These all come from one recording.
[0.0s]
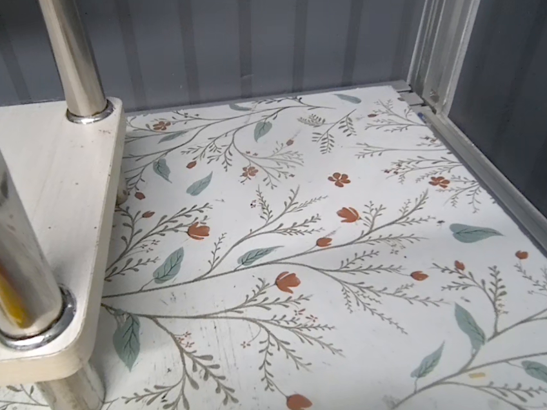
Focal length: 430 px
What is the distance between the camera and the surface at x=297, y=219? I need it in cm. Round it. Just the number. 31
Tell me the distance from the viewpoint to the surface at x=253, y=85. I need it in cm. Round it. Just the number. 48
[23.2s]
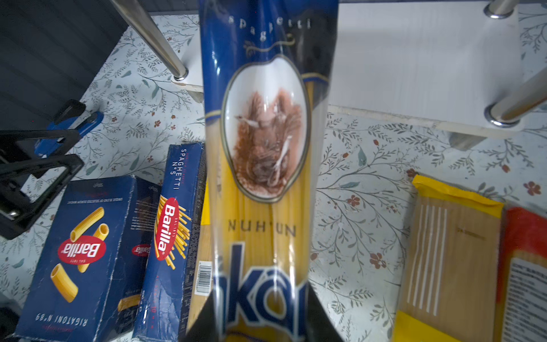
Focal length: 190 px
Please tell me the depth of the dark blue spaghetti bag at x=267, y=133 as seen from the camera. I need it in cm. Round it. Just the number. 7
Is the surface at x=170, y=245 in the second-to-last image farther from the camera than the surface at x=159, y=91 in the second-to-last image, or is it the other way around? surface at x=159, y=91 in the second-to-last image
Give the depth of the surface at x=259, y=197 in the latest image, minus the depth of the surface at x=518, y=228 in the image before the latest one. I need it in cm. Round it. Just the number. -23
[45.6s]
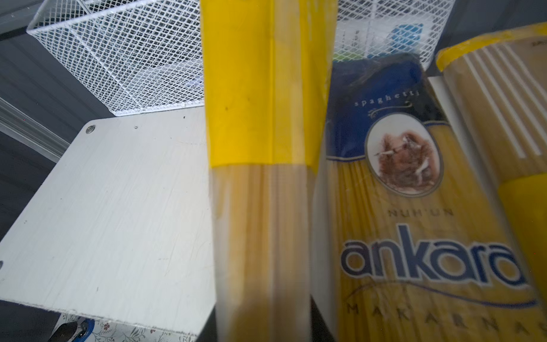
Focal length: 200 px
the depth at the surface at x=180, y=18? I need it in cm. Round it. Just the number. 16
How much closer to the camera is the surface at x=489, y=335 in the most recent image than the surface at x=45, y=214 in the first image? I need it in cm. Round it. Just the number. 13
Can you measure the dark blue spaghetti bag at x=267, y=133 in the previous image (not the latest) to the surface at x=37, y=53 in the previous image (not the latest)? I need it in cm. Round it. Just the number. 72
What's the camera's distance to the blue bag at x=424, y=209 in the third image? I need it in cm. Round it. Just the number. 11
